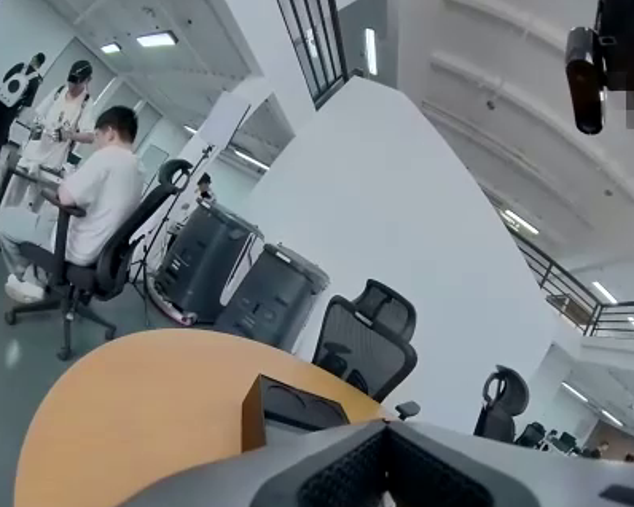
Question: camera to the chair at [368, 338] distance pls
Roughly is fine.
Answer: 94cm

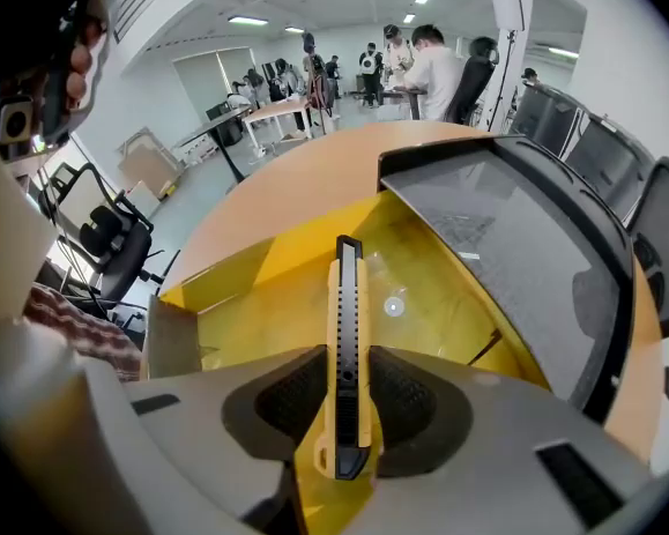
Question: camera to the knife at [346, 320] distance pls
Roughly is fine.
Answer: 11cm

